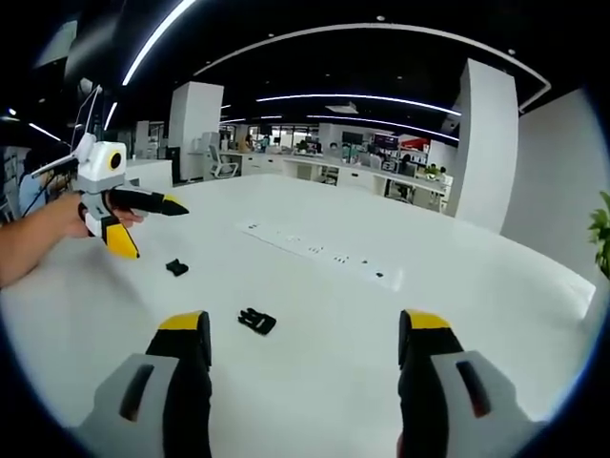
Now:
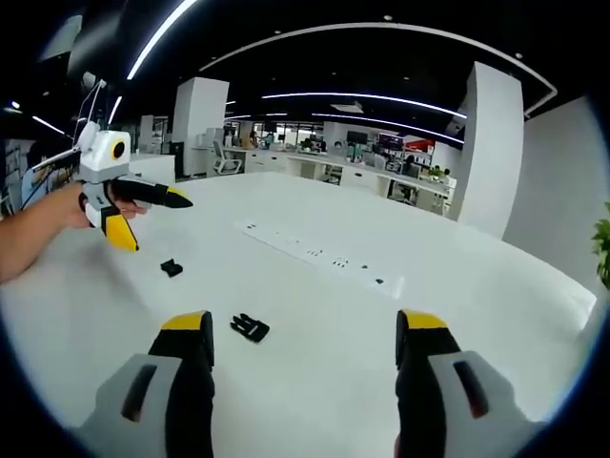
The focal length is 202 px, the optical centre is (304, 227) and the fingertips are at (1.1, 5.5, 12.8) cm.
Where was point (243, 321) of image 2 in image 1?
[250, 315]
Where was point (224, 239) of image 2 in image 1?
[226, 240]
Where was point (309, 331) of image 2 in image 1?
[313, 324]
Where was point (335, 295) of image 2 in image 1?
[337, 289]
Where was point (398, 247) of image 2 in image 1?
[397, 243]
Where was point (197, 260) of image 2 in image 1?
[201, 260]
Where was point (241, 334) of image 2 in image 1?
[249, 327]
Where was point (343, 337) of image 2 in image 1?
[346, 328]
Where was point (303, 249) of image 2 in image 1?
[304, 247]
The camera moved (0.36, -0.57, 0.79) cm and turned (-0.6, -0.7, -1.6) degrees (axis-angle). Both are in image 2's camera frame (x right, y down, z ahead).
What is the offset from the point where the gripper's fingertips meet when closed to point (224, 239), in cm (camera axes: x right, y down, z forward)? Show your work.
Same point in image 1: (226, 240)
Lens distortion: small
Corrected for the turn = (226, 240) rotated by (0.6, 0.7, 1.6) degrees = (229, 236)
Shift in x = 229 - 224 = 5 px, too small to triangulate
Estimated depth ≈ 28.9 cm
Right of the camera ≈ -12.1 cm
Down from the camera ≈ 1.9 cm
Offset = (right, down, depth) - fingertips = (-12.1, 1.9, 28.9) - (1.1, 5.5, 12.8) = (-13.2, -3.6, 16.1) cm
Between the fingers? no
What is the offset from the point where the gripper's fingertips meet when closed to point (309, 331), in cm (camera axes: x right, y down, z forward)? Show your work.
Same point in image 1: (313, 324)
Lens distortion: too large to triangulate
Estimated depth ≈ 16.0 cm
Right of the camera ≈ 0.5 cm
Down from the camera ≈ 9.1 cm
Offset = (right, down, depth) - fingertips = (0.5, 9.1, 16.0) - (1.1, 5.5, 12.8) = (-0.6, 3.6, 3.2) cm
Between the fingers? no
